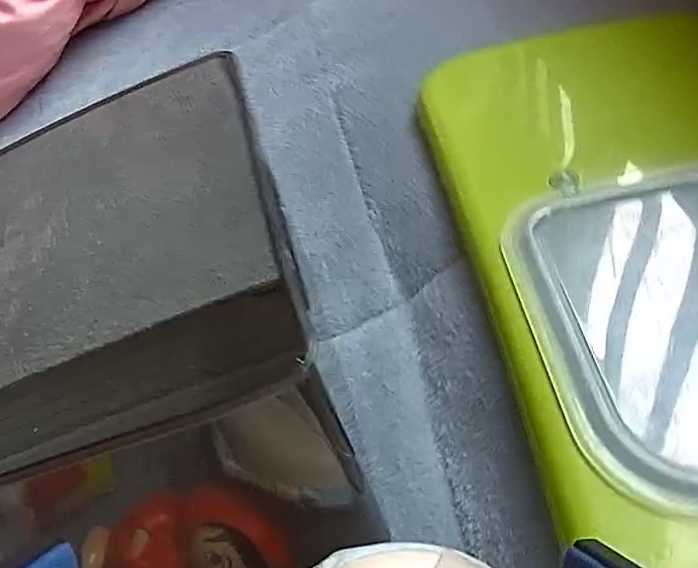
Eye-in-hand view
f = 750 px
1. Less than 7 inches between the lens and the spot at pixel 455,148?
A: Yes
B: No
B
2. What depth would a depth sensor at the camera report for the spot at pixel 397,260?
A: 33 inches
B: 23 inches
C: 16 inches
C
3. Checking: how far is the spot at pixel 171,241 from my camera right now?
A: 8 inches
B: 16 inches
C: 4 inches
D: 2 inches
B
